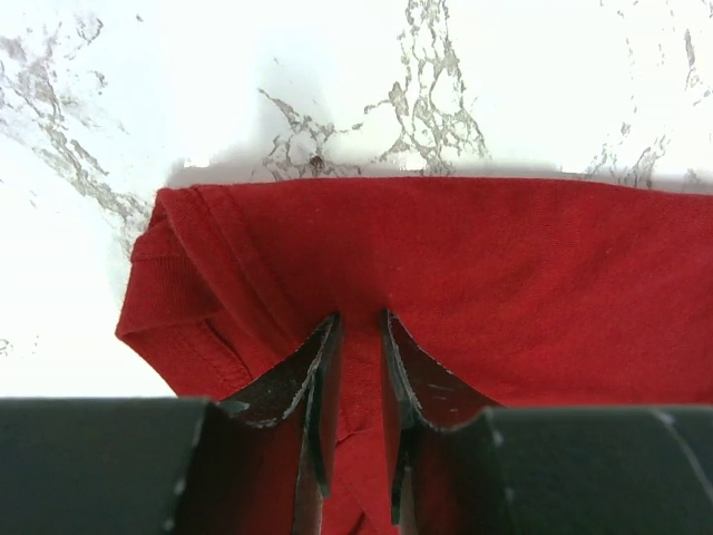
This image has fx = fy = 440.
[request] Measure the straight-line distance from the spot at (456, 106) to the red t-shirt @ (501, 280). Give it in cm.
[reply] About 5.8 cm
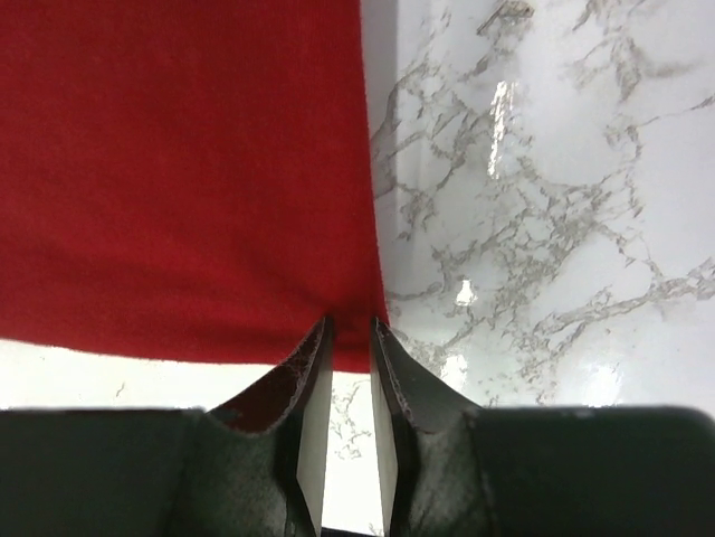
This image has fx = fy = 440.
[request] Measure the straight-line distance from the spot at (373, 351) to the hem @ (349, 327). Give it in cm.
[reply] About 3.9 cm
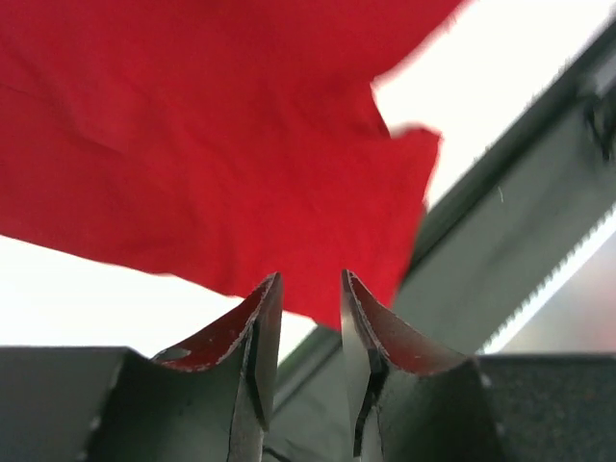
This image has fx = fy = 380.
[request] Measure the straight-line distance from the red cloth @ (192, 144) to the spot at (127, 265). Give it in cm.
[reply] About 9.9 cm
